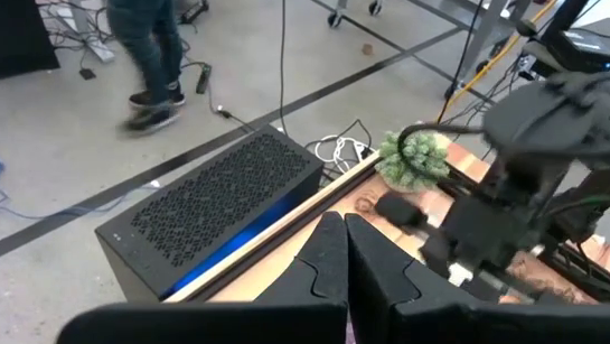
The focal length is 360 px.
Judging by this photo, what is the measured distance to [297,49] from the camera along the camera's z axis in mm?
2734

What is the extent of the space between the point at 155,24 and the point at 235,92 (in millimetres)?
657

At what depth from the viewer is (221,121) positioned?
6.770 feet

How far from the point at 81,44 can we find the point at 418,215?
2.691m

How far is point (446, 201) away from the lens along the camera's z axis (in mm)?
826

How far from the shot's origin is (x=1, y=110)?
73.55 inches

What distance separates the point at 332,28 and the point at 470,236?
10.136 ft

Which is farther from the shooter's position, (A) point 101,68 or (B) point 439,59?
(B) point 439,59

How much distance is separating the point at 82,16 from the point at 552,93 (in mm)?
2715

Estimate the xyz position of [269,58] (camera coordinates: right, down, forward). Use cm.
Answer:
(-25.3, -80.8, 259.0)

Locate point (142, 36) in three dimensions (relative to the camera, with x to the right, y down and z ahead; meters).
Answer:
(-0.718, -0.601, 1.612)

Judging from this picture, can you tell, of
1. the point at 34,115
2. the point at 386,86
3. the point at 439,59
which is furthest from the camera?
the point at 439,59

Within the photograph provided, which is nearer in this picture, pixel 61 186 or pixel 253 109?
pixel 61 186

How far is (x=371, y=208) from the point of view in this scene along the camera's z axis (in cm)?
77.1

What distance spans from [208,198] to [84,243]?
2.581ft

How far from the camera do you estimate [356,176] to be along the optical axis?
2.677 feet

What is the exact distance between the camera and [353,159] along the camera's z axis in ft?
6.439

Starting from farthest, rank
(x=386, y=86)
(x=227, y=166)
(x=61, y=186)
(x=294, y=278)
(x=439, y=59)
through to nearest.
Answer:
(x=439, y=59) > (x=386, y=86) > (x=61, y=186) > (x=227, y=166) > (x=294, y=278)

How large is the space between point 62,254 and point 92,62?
138.5 cm

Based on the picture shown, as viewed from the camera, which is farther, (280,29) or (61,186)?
(280,29)

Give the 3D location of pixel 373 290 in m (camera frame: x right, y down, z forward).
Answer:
(0.013, 0.023, 0.071)

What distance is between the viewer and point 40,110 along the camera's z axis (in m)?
1.909

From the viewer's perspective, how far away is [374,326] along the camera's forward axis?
0.233 feet
